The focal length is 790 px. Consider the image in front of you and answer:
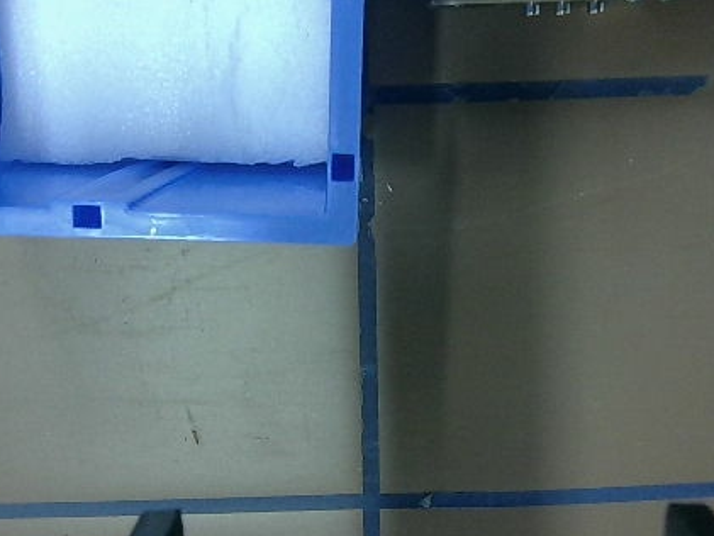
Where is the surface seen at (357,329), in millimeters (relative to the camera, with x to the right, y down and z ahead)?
(0, 35, 449)

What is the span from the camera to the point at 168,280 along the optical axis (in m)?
0.442

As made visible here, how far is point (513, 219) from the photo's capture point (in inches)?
17.13

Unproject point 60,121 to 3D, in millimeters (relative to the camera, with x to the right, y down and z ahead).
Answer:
(-147, -73, 387)

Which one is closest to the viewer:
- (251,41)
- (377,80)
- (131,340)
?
(251,41)

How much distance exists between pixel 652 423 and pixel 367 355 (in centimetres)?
17.2

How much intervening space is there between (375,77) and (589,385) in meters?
0.215

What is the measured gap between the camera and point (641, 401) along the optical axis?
46.0cm

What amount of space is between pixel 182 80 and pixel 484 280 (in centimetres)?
19.5

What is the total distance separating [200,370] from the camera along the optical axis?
45.4cm

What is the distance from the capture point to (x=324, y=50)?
0.380 metres

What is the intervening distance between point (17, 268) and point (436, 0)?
0.271 meters

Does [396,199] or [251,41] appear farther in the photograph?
[396,199]

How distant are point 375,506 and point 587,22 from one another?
30.0 cm

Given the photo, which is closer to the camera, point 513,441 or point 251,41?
point 251,41

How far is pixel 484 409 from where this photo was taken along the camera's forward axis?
460mm

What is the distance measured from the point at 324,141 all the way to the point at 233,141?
0.150ft

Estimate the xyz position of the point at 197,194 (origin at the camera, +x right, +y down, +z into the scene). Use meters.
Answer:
(-0.067, -0.031, 0.332)

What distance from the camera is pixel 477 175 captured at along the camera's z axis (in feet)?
1.409

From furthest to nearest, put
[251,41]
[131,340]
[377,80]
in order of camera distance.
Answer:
[131,340] → [377,80] → [251,41]

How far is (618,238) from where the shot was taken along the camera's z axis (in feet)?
1.438

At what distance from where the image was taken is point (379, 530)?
1.565 feet

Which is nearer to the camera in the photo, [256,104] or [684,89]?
[256,104]
